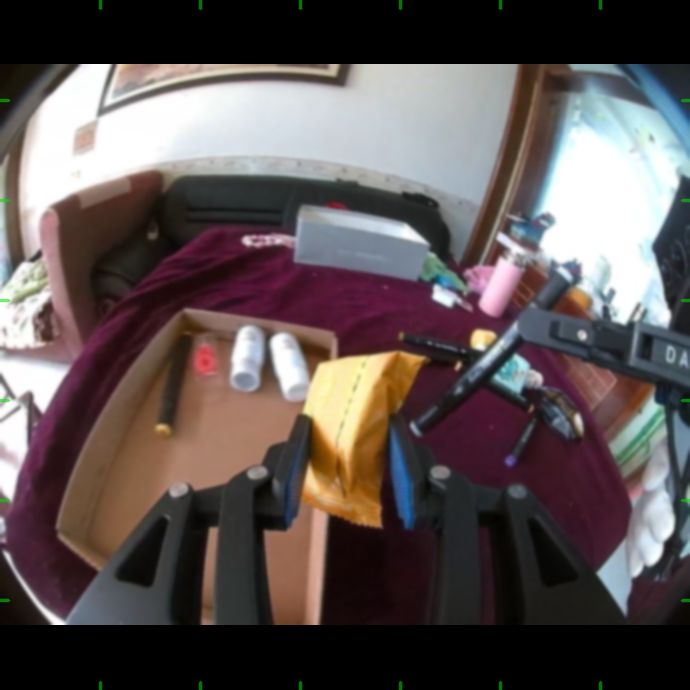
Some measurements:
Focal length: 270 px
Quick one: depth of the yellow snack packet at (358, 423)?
102 mm

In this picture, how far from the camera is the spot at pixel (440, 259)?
1468 mm

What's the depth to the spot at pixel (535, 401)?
333 mm

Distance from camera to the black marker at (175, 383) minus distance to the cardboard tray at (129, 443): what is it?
53 mm

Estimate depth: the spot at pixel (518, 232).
1039 mm

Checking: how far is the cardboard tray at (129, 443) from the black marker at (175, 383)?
79 mm

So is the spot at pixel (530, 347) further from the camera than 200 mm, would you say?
yes

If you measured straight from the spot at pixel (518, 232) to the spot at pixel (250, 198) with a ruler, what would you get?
1447 mm

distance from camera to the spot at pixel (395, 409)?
116 mm

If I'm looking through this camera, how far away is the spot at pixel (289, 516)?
69 mm

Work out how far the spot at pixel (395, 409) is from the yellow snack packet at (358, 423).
23 mm

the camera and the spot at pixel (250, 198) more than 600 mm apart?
yes

